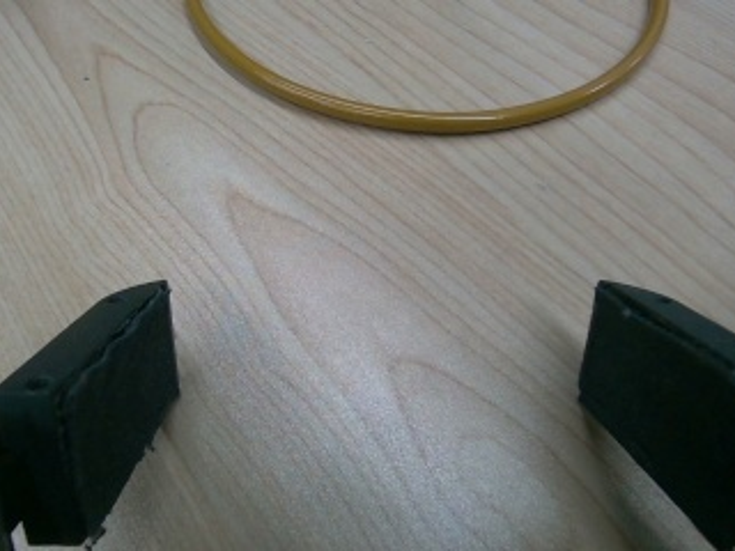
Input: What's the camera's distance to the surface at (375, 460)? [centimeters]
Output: ~9.4 cm.
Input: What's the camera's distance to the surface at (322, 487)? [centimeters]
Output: ~9.1 cm.
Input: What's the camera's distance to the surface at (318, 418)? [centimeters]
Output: ~9.7 cm.
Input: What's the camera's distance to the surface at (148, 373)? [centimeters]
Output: ~7.4 cm.
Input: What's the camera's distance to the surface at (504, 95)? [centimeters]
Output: ~14.3 cm.
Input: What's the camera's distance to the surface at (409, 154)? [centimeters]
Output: ~13.1 cm.
